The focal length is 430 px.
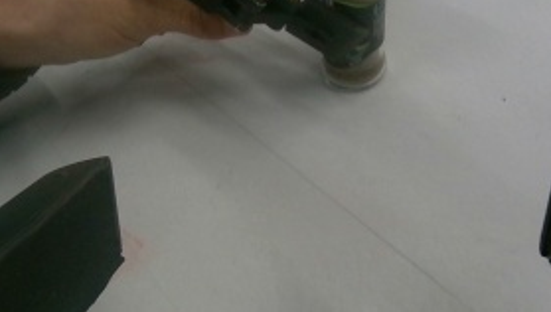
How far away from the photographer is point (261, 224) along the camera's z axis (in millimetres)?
221

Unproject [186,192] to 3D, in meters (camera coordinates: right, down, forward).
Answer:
(-0.049, 0.020, 0.240)

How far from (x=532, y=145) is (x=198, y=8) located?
18.8 centimetres

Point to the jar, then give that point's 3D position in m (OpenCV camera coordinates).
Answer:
(350,18), at (0.039, -0.071, 0.220)

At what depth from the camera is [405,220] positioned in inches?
8.28

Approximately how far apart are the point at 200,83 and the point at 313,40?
97 mm

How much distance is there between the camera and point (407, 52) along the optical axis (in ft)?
0.914

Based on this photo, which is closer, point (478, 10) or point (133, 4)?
point (133, 4)

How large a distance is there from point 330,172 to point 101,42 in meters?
0.140

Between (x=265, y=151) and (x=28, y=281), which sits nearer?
(x=28, y=281)

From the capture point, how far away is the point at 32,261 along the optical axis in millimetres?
64

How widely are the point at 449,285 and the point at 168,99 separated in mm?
201

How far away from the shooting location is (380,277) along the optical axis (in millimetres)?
196

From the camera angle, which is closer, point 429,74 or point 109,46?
point 109,46

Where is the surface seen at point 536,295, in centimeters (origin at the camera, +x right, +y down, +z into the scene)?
(11.2, 6.0, 18.1)

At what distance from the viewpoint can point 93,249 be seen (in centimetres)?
8.1

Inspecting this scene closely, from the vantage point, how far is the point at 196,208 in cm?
23.3

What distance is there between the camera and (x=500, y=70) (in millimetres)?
257
